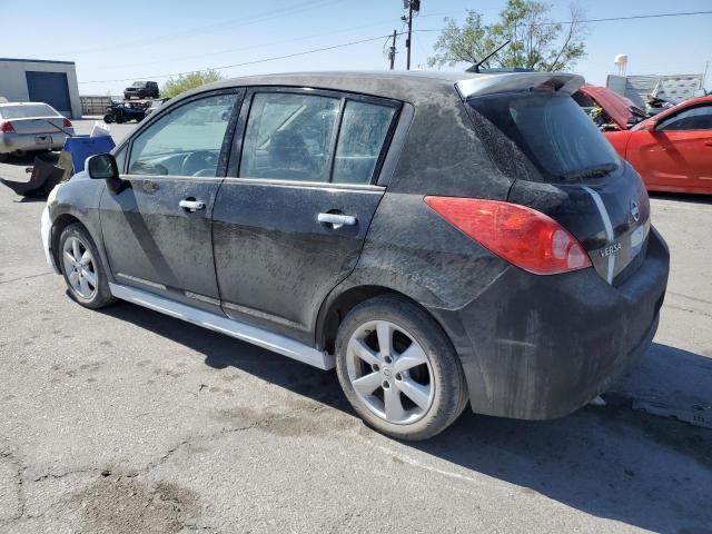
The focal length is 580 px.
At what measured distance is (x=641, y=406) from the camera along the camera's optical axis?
3.21m

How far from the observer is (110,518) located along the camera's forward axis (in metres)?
2.35

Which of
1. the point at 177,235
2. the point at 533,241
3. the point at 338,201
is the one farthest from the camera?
the point at 177,235

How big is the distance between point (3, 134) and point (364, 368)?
14205mm

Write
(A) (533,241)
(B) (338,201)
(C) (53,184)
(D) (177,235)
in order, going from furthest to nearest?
(C) (53,184) → (D) (177,235) → (B) (338,201) → (A) (533,241)

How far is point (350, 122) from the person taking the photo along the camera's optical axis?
286 cm

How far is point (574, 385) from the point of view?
2381mm

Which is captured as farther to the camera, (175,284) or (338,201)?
(175,284)

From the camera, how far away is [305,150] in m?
3.04

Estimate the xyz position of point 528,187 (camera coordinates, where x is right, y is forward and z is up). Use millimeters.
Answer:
(710, 2381, 326)

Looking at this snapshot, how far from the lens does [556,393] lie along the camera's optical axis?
7.82 ft

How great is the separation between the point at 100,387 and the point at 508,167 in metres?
2.61

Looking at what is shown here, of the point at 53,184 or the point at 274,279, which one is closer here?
the point at 274,279

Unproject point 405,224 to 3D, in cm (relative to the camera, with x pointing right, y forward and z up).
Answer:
(22, 257, 19)

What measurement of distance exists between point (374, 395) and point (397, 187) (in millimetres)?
1075

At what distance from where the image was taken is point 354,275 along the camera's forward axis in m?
2.73

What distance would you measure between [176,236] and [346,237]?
1318 millimetres

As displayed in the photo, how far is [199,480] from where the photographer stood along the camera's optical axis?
260 cm

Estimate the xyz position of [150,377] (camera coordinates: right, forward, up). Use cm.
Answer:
(-125, 354, -68)

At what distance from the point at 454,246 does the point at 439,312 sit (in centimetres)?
29

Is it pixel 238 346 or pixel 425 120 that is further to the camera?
pixel 238 346

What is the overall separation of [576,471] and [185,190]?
2.60m

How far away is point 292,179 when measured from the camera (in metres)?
3.04
